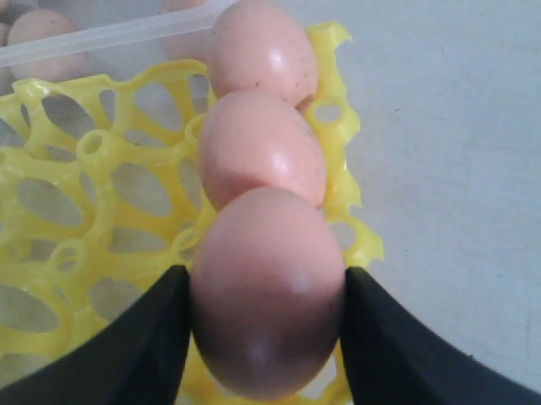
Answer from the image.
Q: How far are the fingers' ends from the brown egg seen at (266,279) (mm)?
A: It's 31 mm.
